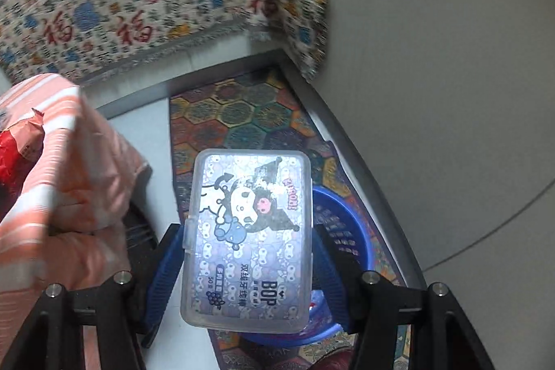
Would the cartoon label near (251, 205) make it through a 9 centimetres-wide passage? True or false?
True.
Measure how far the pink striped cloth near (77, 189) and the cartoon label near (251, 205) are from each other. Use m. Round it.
roughly 0.32 metres
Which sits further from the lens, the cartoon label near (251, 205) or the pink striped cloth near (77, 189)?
My answer is the pink striped cloth.
